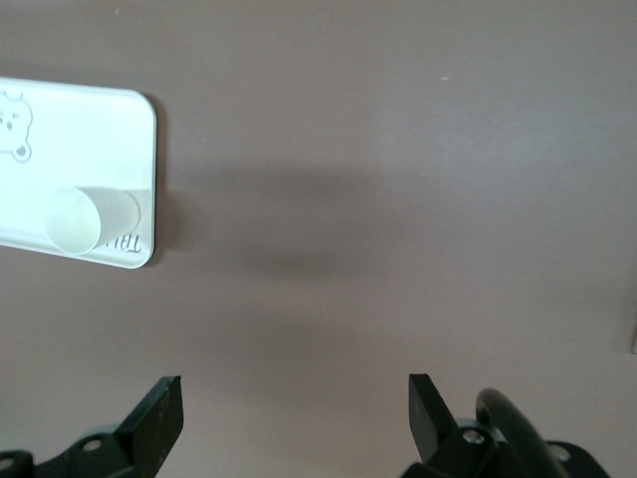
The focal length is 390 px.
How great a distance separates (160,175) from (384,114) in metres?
0.280

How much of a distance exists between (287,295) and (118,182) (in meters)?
0.257

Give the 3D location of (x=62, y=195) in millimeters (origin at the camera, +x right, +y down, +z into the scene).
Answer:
(-290, -50, 429)

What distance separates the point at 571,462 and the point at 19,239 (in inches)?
25.97

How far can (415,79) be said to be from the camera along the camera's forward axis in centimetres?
39.9

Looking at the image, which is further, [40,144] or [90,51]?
[40,144]

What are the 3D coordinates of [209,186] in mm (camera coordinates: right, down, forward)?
(-135, -65, 467)

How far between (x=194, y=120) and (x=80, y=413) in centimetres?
47.4

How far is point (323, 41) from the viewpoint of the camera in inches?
16.12

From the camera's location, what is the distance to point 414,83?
1.314 feet

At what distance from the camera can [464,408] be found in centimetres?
45.8

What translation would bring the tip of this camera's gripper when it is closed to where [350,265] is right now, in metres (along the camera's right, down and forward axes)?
(0.046, -0.031, 0.288)

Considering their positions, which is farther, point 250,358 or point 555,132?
point 250,358

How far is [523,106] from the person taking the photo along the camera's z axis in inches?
15.16

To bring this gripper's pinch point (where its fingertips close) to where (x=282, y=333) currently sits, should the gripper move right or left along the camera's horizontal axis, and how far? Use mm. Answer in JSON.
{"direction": "left", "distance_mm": 38}

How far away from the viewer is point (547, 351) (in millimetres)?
427

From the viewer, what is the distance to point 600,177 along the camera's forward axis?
1.260 feet

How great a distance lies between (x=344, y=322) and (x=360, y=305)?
0.098 feet

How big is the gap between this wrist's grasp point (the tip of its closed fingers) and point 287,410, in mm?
382

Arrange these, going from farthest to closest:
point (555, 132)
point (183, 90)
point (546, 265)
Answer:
point (183, 90) > point (546, 265) > point (555, 132)

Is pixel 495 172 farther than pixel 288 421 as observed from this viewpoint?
No

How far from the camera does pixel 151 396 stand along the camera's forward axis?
0.426 ft

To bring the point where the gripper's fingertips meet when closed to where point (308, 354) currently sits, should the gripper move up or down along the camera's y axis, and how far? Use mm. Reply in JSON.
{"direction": "down", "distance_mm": 83}

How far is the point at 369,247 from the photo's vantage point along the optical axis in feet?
1.453

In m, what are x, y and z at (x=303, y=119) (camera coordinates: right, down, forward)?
(-0.020, -0.135, 0.430)

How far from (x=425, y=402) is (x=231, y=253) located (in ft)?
1.262

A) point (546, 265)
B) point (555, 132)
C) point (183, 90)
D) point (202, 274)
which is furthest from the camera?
point (202, 274)
